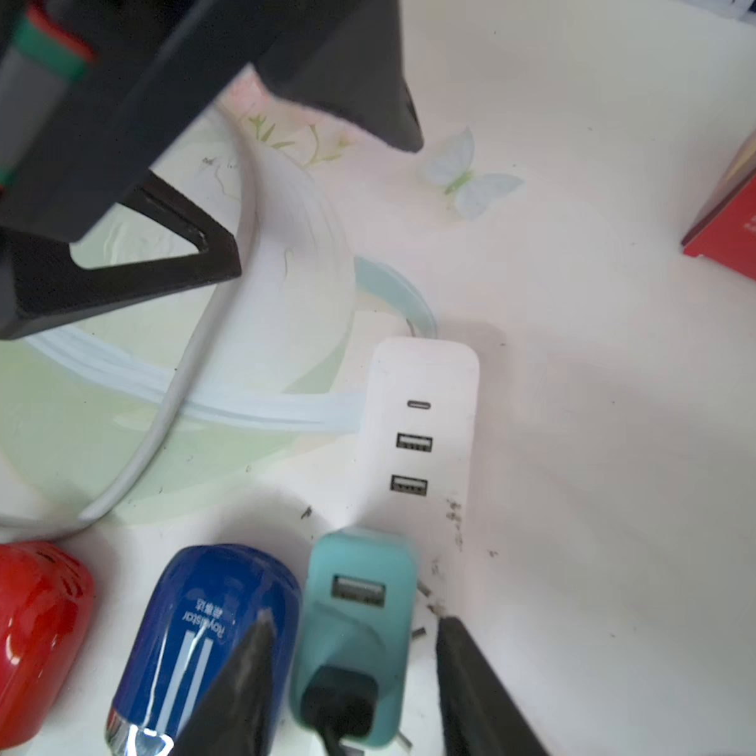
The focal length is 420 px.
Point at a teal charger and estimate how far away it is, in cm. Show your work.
Position in the image: (359, 596)
Opposite edges: (298, 636), (408, 649)
Apparent span = √((408 - 298)² + (649 - 636)²) = 111 px
True span ≈ 2.6 cm
Depth = focal length × true span / apparent span = 420 × 2.6 / 111 = 9.8 cm
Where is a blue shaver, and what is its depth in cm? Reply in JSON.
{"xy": [220, 584], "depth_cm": 14.6}
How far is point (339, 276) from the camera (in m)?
0.20
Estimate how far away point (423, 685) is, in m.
0.15
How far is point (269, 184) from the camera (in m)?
0.22
